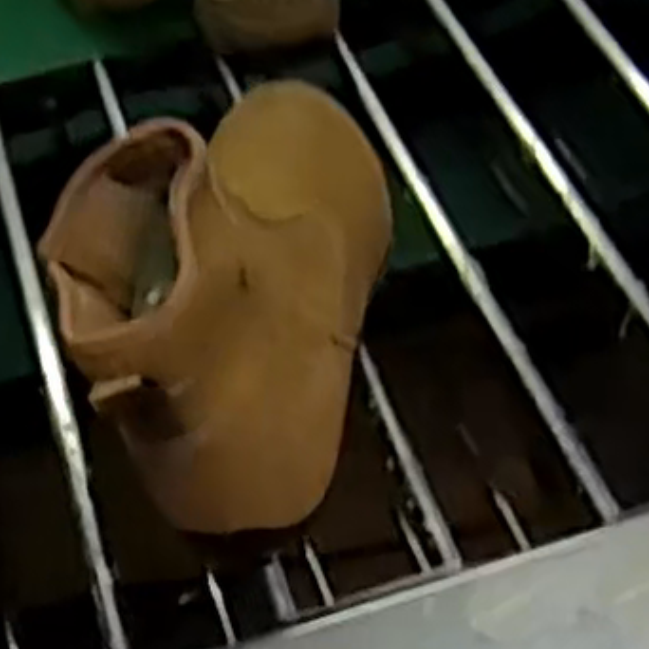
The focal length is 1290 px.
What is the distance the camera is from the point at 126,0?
29.93 inches

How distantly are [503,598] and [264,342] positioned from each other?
0.13 m

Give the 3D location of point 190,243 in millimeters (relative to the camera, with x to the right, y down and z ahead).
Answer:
(-49, -30, 474)

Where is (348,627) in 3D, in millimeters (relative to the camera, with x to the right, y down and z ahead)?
(8, 113, 487)

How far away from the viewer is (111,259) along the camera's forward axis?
0.51 meters

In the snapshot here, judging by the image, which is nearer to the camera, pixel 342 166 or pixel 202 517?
pixel 202 517

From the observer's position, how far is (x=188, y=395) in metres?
0.47

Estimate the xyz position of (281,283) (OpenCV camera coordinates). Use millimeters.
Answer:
(-17, -17, 524)

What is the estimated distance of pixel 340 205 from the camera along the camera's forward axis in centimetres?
58.0

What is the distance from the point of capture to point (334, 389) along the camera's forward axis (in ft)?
1.79

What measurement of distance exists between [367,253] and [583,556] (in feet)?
0.55

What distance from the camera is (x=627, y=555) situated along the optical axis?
503mm

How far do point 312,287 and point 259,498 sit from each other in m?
0.09

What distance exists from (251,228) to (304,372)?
0.206ft

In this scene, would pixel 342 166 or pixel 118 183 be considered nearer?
pixel 118 183

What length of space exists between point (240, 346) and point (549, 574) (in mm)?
145

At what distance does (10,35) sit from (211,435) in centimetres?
38.7

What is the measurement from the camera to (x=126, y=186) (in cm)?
51.0

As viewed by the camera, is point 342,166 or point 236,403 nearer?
point 236,403

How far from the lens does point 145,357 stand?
45.6 centimetres

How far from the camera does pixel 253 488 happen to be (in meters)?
0.51
